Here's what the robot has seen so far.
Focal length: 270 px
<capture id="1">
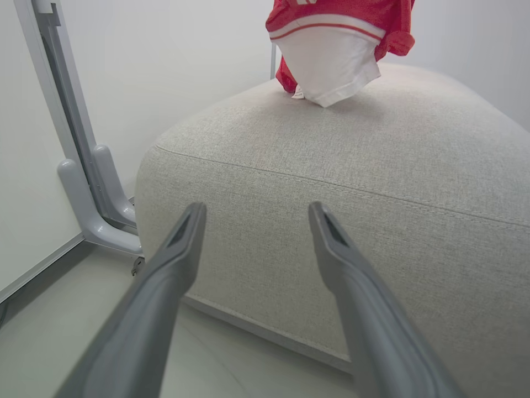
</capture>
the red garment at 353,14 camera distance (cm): 32
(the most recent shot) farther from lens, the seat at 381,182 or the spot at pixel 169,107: spot at pixel 169,107
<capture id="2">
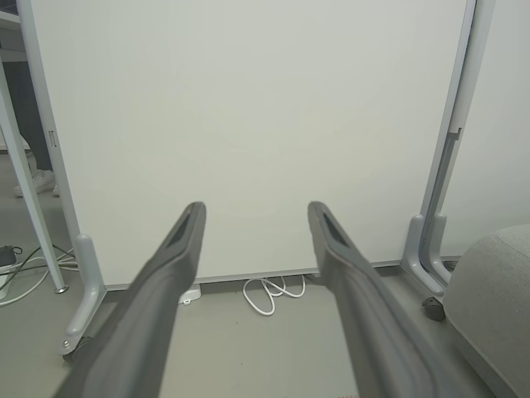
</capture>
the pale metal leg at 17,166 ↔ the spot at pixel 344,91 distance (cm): 90
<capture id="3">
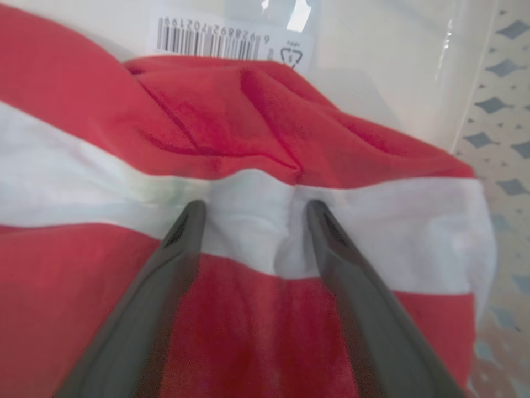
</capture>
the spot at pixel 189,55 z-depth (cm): 11
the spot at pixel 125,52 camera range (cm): 11
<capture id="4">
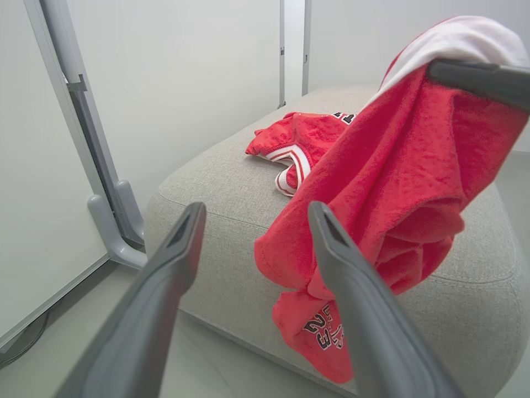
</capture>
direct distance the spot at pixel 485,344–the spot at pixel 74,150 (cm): 75
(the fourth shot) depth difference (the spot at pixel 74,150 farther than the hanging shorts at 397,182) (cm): 42
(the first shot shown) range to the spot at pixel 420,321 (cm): 26
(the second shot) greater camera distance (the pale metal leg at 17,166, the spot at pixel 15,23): pale metal leg at 17,166
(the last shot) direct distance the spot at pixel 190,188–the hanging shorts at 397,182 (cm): 34
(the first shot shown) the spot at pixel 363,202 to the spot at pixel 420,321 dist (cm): 13
